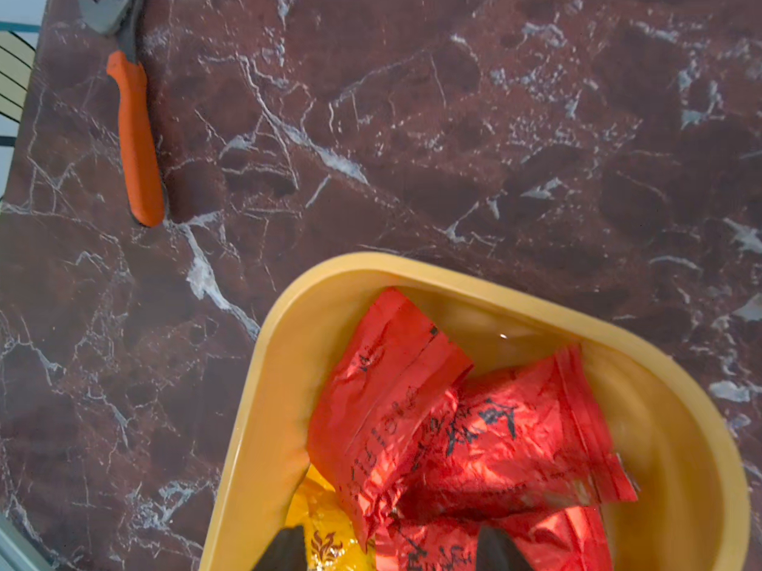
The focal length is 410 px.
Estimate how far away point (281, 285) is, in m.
0.238
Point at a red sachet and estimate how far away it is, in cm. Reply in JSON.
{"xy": [396, 370], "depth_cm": 16.4}
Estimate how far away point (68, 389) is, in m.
0.308
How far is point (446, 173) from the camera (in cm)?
20.2
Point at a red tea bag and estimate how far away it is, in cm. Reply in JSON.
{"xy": [558, 539], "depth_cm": 13.2}
